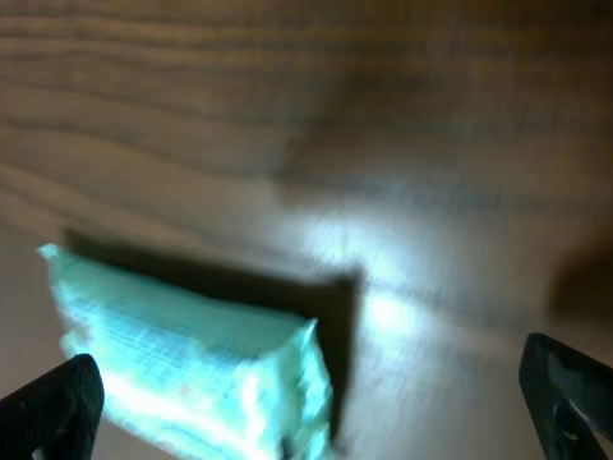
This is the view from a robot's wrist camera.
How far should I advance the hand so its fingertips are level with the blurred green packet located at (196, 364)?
About 2.6 centimetres, forward only.
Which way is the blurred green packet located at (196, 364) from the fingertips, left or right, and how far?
3.2 centimetres left or so.
